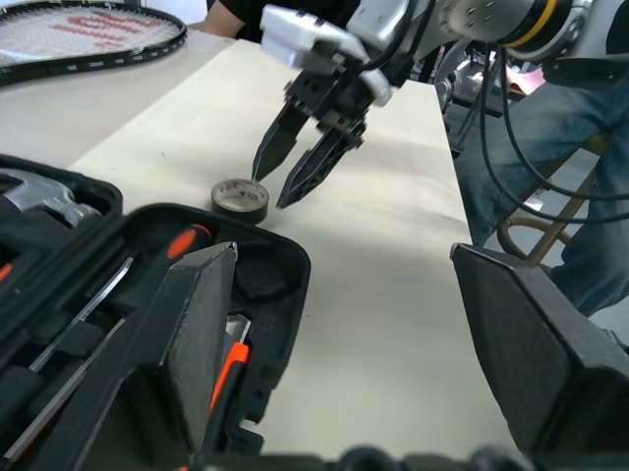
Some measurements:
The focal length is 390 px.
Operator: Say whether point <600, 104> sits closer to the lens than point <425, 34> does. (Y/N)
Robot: N.
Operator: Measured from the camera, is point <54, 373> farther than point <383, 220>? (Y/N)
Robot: N.
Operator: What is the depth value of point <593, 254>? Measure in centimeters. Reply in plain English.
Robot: Depth: 92.2 centimeters.
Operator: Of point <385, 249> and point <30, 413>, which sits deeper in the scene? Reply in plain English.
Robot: Point <385, 249> is more distant.
